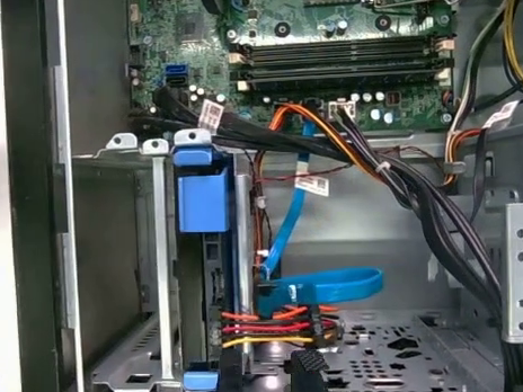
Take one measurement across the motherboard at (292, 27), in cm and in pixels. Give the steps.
True size ≈ 24.6 cm
Edges: (130, 27), (453, 27)
Size in the image = 453 − 130 = 323 px
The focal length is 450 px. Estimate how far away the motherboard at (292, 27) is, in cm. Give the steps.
Distance = focal length × true size / size in the image = 450 × 24.6 / 323 = 34.3 cm
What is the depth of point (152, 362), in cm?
24.7
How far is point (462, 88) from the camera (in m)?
0.326
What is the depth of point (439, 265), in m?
0.294
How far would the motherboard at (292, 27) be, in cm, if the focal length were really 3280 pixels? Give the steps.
Distance = focal length × true size / size in the image = 3280 × 24.6 / 323 = 249.8 cm
